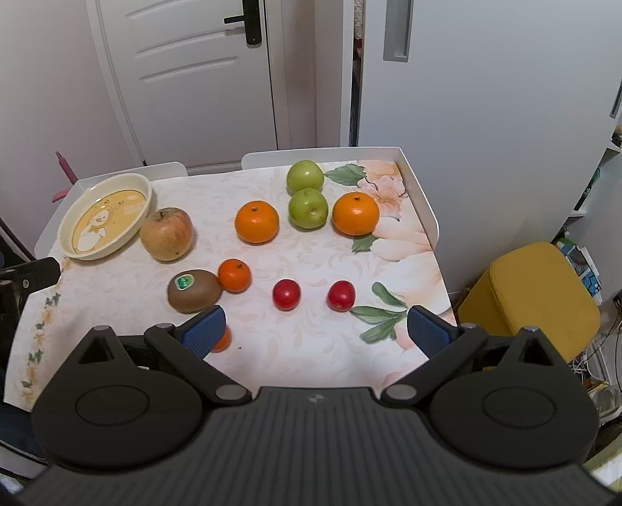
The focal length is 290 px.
> Of right or left, which half of the picture contains the kiwi?
Left
> If you covered the half of the photo that does show the kiwi, which half would stay visible, left or right?
Right
